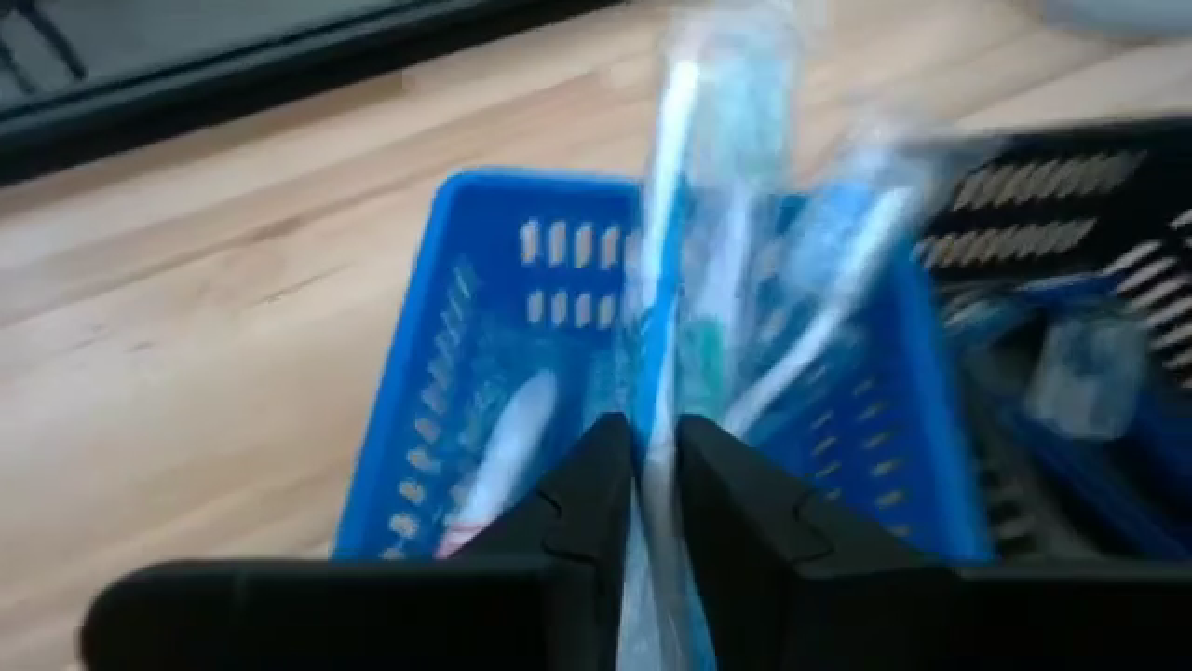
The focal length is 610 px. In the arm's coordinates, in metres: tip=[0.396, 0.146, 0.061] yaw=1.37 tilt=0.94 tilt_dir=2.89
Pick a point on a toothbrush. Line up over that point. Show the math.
Toothbrush: pixel (524, 420)
Where the gripper would land: (656, 446)
Gap right in the picture ≈ -0.028 m
Gap up in the picture ≈ 0.026 m
Picture right, in the arm's axes = (cos(yaw), sin(yaw)) = (cos(1.37), sin(1.37)) = (0.199, 0.980)
Picture up, in the arm's axes = (-sin(yaw), cos(yaw)) = (-0.980, 0.199)
Move = gap right × picture right + gap up × picture up = -0.028 × (0.199, 0.980) + 0.026 × (-0.980, 0.199) = (-0.031, -0.022) m
Goal = tip + move = (0.396, 0.146) + (-0.031, -0.022) = (0.365, 0.124) m
Distance to move = √((-0.031)² + (-0.022)²) = 0.038 m
Lined up to begin with (within 0.02 m)? 0.038 ≥ 0.02, so no
